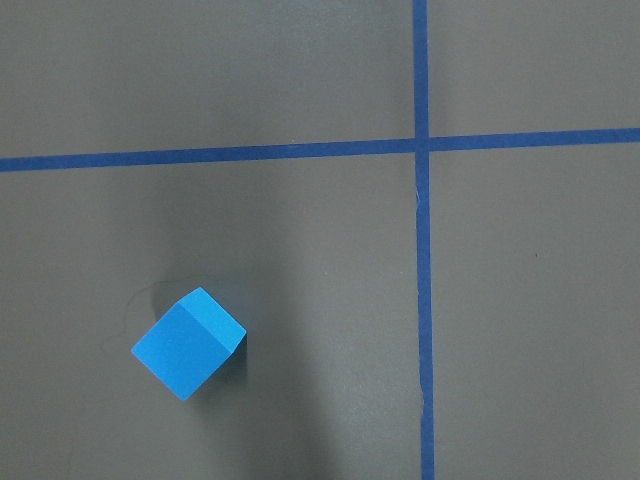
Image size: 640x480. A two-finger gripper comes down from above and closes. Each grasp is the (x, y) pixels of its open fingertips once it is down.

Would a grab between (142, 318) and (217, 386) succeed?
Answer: Yes

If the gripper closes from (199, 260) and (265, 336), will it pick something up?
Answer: No

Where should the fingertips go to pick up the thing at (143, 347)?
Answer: [[158, 303], [230, 371]]

